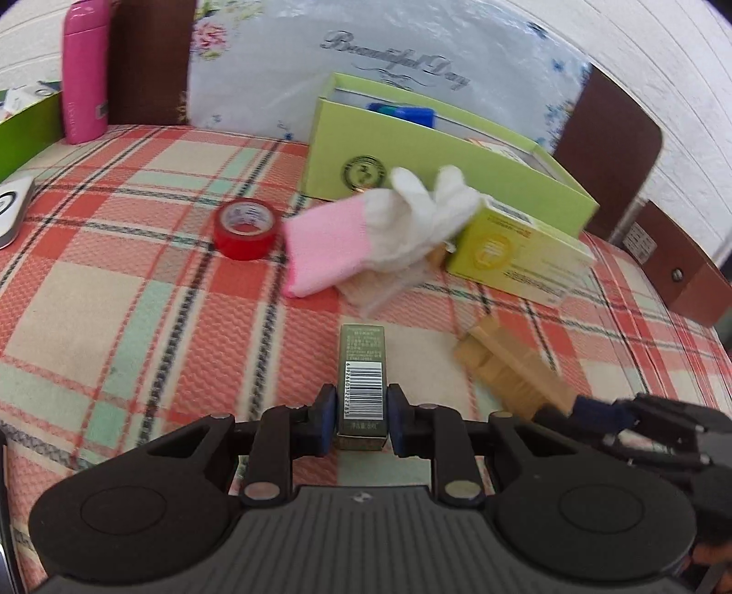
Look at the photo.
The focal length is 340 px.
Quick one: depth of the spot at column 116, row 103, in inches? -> 11.9 inches.
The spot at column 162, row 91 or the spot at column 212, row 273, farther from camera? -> The spot at column 162, row 91.
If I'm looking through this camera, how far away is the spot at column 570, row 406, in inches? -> 6.3 inches.
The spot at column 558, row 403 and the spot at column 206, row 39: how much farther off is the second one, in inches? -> 4.0 inches.
